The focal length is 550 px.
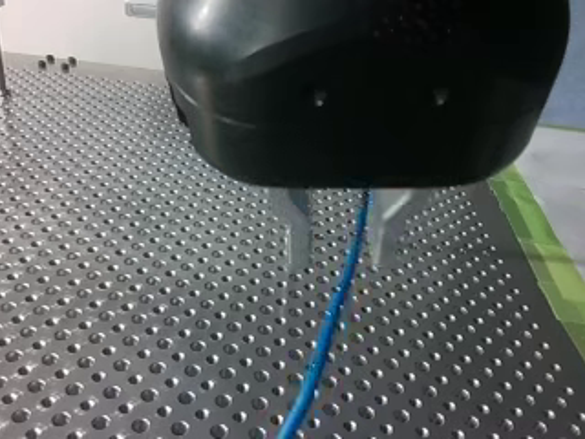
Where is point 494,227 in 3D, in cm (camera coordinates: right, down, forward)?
(18.6, 0.8, 51.1)

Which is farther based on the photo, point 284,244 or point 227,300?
point 284,244

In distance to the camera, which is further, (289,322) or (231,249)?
(231,249)

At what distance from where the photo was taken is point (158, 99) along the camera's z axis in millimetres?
694

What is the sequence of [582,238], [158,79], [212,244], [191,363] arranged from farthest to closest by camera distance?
[158,79] → [582,238] → [212,244] → [191,363]

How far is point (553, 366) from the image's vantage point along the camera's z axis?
36.0cm

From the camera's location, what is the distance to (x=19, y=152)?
52.8cm

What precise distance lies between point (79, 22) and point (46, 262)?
3.175ft

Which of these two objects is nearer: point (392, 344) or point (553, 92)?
point (392, 344)

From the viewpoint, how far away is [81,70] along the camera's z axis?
2.477ft

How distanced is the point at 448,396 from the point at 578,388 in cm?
8.8

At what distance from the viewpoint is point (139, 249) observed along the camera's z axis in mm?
416

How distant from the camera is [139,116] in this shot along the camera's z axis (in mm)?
641

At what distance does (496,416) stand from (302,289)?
0.150m

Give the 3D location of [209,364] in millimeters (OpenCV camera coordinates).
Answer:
(-49, 85, 324)

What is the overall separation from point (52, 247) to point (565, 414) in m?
0.358

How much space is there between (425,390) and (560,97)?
759 mm

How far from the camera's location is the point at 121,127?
610 millimetres

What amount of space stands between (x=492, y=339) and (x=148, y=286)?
237 mm

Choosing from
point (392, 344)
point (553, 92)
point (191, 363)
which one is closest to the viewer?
point (191, 363)

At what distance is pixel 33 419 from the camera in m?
0.280

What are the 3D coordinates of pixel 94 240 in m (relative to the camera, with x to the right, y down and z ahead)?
(-0.149, 0.016, 0.420)

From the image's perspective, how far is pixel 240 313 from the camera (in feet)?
1.205
